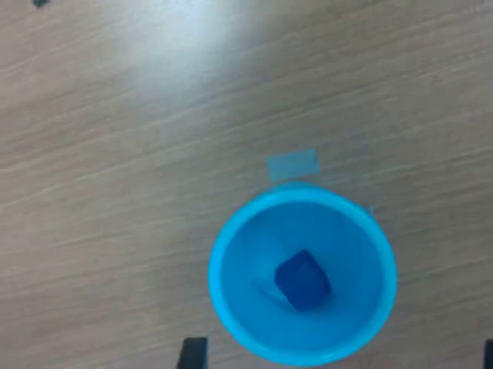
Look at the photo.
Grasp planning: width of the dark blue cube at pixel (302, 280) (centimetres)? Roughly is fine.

roughly 3 centimetres

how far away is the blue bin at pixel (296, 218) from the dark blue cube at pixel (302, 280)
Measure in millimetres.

roughly 42 millimetres

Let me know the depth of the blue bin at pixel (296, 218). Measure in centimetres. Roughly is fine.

roughly 31 centimetres

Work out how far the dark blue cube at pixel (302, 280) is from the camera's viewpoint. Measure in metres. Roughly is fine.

roughly 0.29 metres

